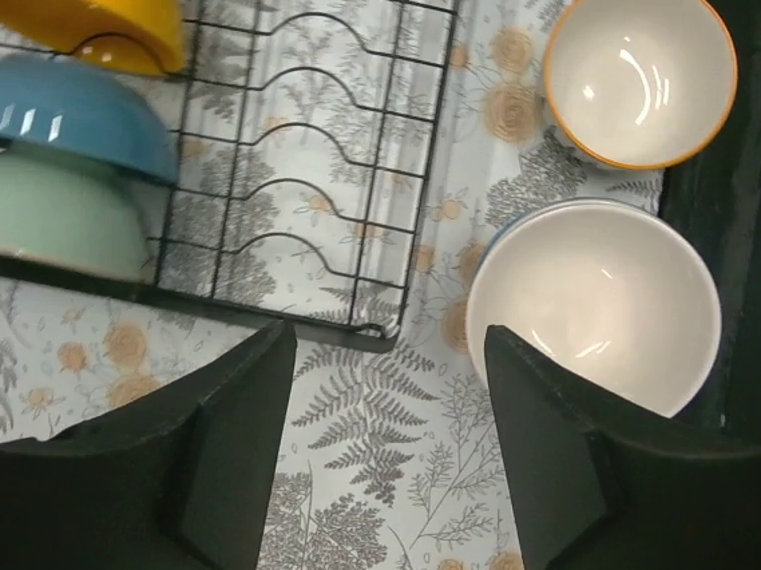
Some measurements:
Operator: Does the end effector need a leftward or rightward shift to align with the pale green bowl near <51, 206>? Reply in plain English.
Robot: In the photo, the pale green bowl near <51, 206> is found to the left of the gripper.
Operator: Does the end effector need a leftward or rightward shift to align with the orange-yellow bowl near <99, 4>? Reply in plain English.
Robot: In the photo, the orange-yellow bowl near <99, 4> is found to the left of the gripper.
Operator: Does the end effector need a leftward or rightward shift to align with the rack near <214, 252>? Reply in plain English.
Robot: In the photo, the rack near <214, 252> is found to the left of the gripper.
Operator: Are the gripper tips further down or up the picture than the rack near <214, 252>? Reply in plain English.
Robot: In the picture, the gripper tips appear further down.
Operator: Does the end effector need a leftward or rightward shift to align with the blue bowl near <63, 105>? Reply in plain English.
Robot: In the photo, the blue bowl near <63, 105> is found to the left of the gripper.
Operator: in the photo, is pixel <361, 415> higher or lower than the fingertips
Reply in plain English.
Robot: Pixel <361, 415> is lower in the photo.
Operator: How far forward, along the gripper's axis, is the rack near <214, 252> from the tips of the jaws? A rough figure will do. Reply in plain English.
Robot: The along-axis distance from the fingertips to the rack near <214, 252> works out to 16 cm.
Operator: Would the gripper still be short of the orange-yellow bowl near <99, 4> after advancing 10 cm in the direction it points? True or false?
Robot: true
